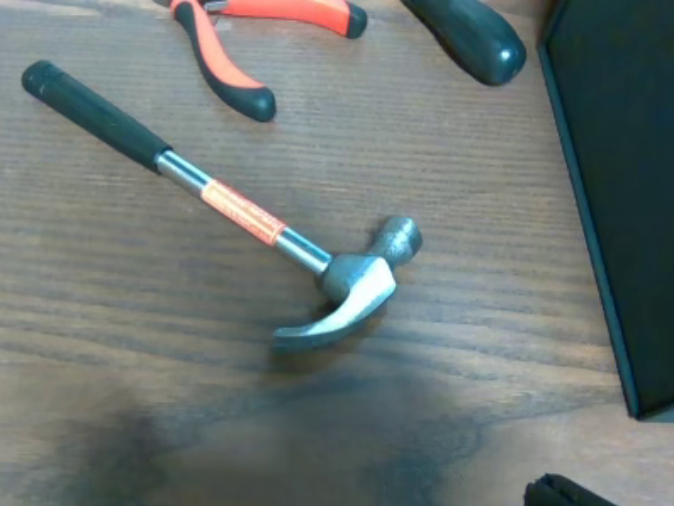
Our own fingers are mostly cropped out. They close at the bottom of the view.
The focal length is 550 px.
Where does the handle seen at [51, 85] sit laterally compared with the fingertips? Left by 89 mm
Where does the hammer sit laterally compared with the fingertips? Right by 31 mm
Would the handle seen at [51, 85] remain out ahead of the end effector after it moves 420 mm forward? No
As seen by the hand camera, should the hand move up or down to line up on the handle seen at [51, 85]? Up
What's the approach-axis offset to the hammer from the fingertips? 97 mm
